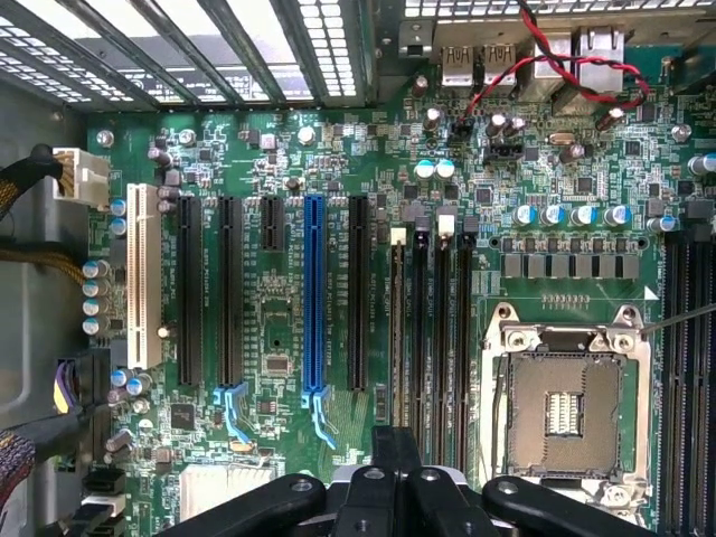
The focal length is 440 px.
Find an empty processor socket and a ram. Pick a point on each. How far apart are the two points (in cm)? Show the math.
Empty processor socket: at (559, 407), depth ≈ 20.4 cm
Ram: at (397, 335), depth ≈ 20.7 cm
Offset in the image plane ≈ 8.3 cm
Depth offset = 20.7 - 20.4 = 0.3 cm
Distance = sqrt(offset in the image plane^2 + depth offset^2) = sqrt(8.3^2 + 0.3^2) = 8.3 cm
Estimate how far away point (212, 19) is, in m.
0.134
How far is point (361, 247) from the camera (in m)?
0.200
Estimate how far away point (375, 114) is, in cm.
20.7
